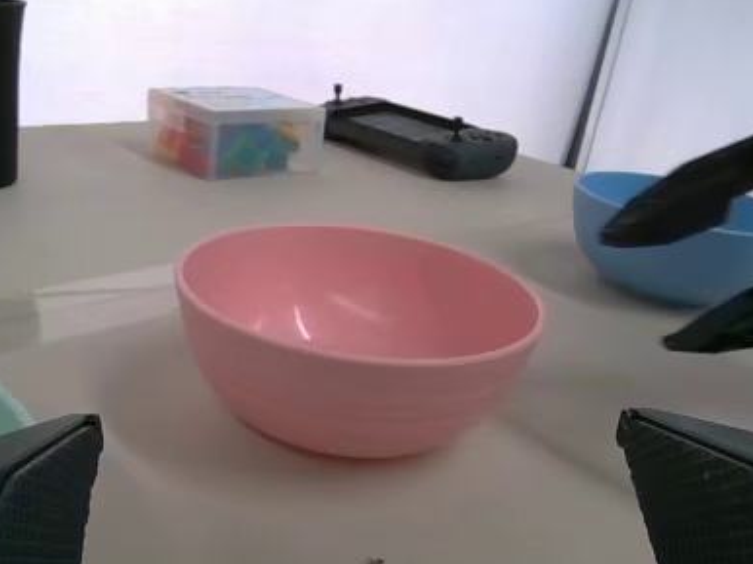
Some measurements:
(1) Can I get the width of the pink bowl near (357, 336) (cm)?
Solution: About 11.5 cm
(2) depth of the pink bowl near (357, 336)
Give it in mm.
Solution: About 345 mm
